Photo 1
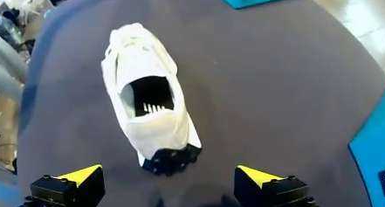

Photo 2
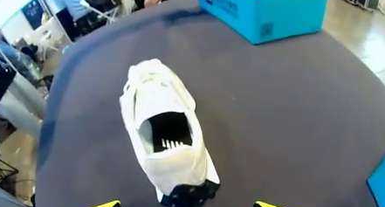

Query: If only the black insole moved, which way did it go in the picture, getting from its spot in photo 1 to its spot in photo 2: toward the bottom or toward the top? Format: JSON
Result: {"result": "toward the bottom"}
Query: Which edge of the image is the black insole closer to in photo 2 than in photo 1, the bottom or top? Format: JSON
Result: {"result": "bottom"}
